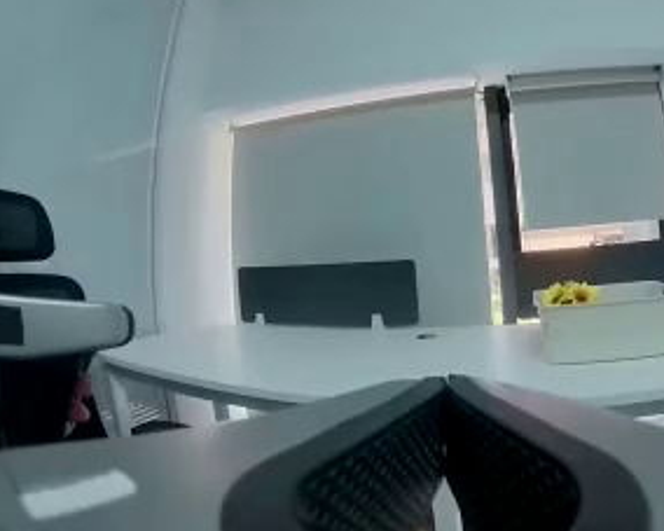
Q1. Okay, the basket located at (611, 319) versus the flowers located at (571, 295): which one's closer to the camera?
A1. basket

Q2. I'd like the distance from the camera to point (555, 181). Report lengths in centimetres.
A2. 115.4

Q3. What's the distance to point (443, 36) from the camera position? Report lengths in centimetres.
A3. 117.5

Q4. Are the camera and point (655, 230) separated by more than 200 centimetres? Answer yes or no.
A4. No

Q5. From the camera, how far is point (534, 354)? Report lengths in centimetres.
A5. 77.5

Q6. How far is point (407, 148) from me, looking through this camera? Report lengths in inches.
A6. 54.7

